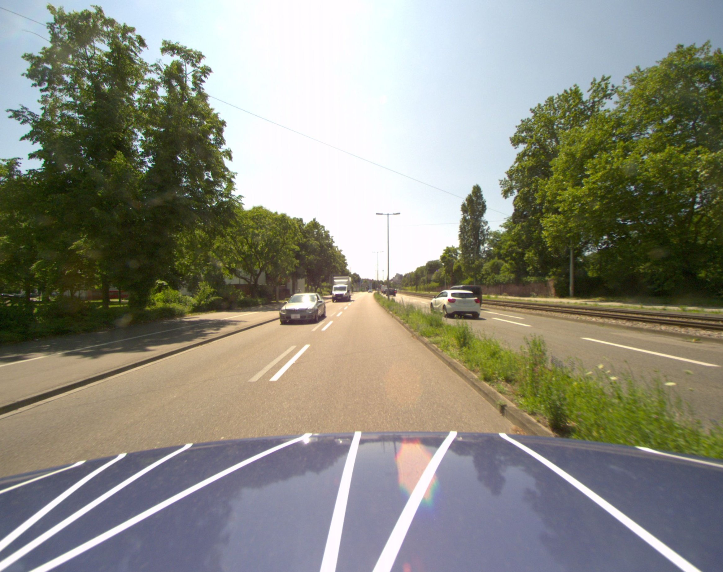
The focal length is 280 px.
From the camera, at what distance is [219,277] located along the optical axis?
884 inches

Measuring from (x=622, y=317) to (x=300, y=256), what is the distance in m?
37.6

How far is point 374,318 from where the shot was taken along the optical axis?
594 inches

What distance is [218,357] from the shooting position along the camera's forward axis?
727 centimetres

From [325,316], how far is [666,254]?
25.7 meters

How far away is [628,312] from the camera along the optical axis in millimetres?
17012

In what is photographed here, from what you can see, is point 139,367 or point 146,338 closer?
point 139,367

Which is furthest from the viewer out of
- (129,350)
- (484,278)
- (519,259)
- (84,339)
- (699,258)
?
(484,278)

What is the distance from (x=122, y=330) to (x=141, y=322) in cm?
151

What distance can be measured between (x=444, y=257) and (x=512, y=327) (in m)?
67.8

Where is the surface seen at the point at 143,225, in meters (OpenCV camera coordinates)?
(-9.50, -2.59, 12.19)

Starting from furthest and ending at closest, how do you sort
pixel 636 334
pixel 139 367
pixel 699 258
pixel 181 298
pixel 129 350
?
pixel 699 258 > pixel 181 298 > pixel 636 334 > pixel 129 350 > pixel 139 367

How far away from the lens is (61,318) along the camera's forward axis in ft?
31.6

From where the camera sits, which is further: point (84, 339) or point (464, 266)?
point (464, 266)

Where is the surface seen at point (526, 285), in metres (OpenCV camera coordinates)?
(22.99, -0.04, 39.66)

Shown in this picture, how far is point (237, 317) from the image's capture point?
1622 centimetres

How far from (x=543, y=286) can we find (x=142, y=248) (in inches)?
1574

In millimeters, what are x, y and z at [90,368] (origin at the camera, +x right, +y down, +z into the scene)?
(-5830, 1773, 5950)

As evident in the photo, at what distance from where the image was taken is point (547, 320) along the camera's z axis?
568 inches

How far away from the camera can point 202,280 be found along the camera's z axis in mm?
21250

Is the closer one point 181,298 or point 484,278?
point 181,298

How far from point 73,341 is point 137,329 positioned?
8.13 feet

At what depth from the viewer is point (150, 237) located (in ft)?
42.2
